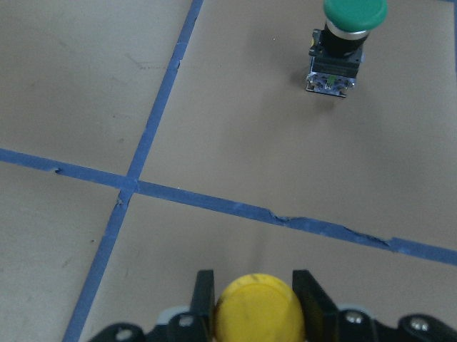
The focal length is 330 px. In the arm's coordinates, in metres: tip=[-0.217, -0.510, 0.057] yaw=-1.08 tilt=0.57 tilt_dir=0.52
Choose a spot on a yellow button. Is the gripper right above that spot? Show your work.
Yellow button: pixel (258, 308)
Spot straight below the gripper: (254, 290)
Error right in the image ≈ 0.000 m
Error up in the image ≈ -0.010 m
Image right, in the arm's axes = (cos(yaw), sin(yaw)) = (cos(-1.08), sin(-1.08)) = (0.471, -0.882)
Image up, in the arm's axes = (-sin(yaw), cos(yaw)) = (0.882, 0.471)
Move = error right · image right + error up · image up = 0.000 · (0.471, -0.882) + (-0.010) · (0.882, 0.471) = (-0.009, -0.005) m
Target = tip + move = (-0.217, -0.510) + (-0.009, -0.005) = (-0.226, -0.515) m
Length of the move = √((-0.009)² + (-0.005)²) = 0.010 m
Lined up (within 0.02 m)? 0.010 < 0.02, so yes
